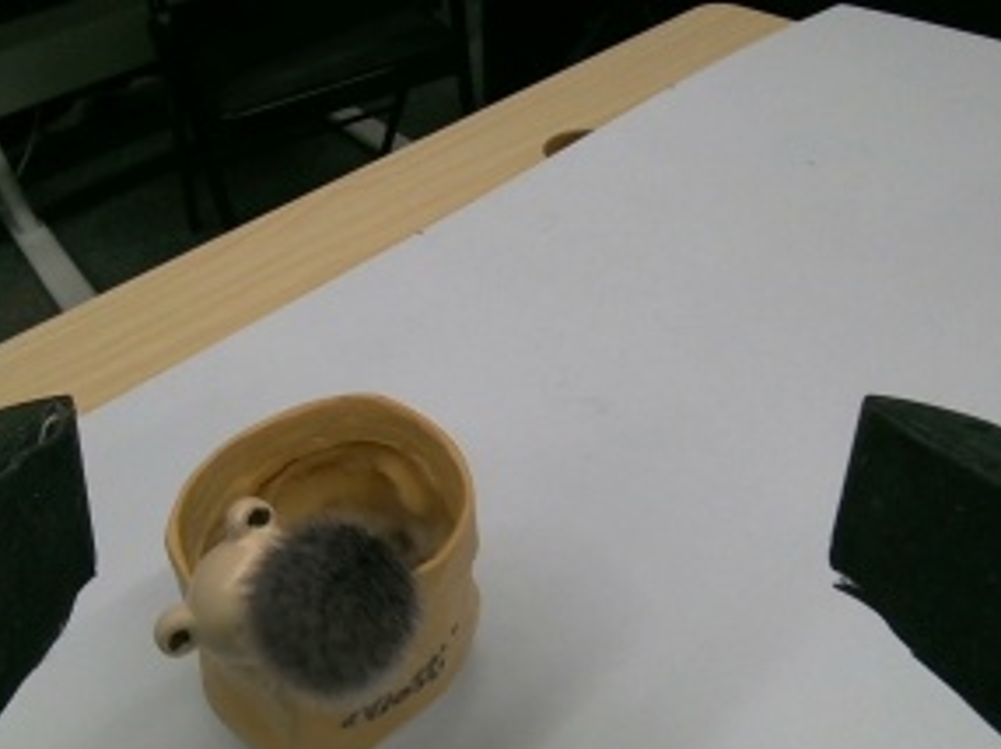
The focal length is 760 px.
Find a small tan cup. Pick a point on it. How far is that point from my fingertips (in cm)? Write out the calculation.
Where the fingertips would meet: pixel (477, 433), depth ≈ 11.2 cm
Small tan cup: pixel (351, 456), depth ≈ 22.5 cm
Forward = object depth - fingertip depth = 22.5 - 11.2 = 11.3 cm
Right of the fingertips ≈ -2.7 cm
Down from the fingertips ≈ 0.9 cm
Straight-line distance = sqrt(forward^2 + right^2 + down^2) = sqrt(11.3^2 + (-2.7)^2 + 0.9^2) = 11.7 cm
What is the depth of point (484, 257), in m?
0.369
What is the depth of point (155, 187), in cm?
162.6
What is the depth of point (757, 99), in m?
0.451
